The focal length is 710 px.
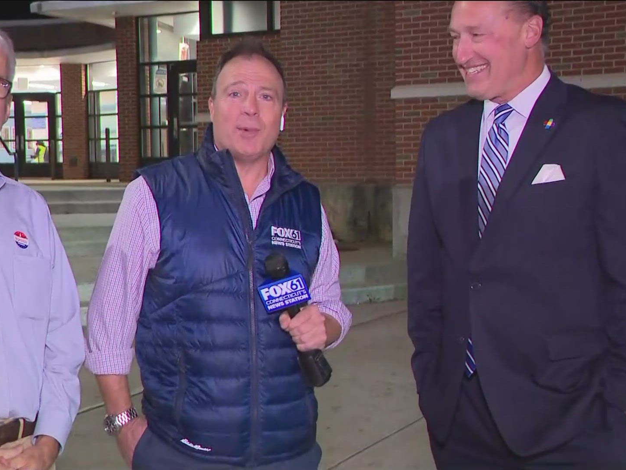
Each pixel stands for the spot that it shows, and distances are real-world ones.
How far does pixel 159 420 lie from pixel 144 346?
22cm

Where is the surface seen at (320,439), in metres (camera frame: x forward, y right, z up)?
(4.34, 0.04, -1.24)

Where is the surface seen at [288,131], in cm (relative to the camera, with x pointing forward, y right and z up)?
(1219, -43, 176)

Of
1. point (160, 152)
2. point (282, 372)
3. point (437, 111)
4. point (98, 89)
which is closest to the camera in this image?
point (282, 372)

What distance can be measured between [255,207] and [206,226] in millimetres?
190

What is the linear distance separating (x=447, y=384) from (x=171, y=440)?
80cm

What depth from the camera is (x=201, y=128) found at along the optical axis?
13.7 metres

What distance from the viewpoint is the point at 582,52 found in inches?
338

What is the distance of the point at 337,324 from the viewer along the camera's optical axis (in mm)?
2273

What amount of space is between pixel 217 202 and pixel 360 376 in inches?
151

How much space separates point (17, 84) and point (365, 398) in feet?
68.0

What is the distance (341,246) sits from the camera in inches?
446

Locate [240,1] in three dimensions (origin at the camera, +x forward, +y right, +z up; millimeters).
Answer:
(12908, -1324, 4227)

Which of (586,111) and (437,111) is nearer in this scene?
(586,111)

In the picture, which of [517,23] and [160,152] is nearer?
[517,23]

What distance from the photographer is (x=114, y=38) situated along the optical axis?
19.0 metres

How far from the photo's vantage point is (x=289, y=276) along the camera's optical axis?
6.40ft

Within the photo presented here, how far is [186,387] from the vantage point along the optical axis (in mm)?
1989

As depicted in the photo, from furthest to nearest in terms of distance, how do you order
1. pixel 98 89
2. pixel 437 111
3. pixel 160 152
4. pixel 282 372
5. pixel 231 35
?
1. pixel 98 89
2. pixel 160 152
3. pixel 231 35
4. pixel 437 111
5. pixel 282 372

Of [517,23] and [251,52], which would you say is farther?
[251,52]

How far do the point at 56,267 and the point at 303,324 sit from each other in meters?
0.73

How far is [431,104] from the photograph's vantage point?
936cm

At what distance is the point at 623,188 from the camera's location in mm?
1841
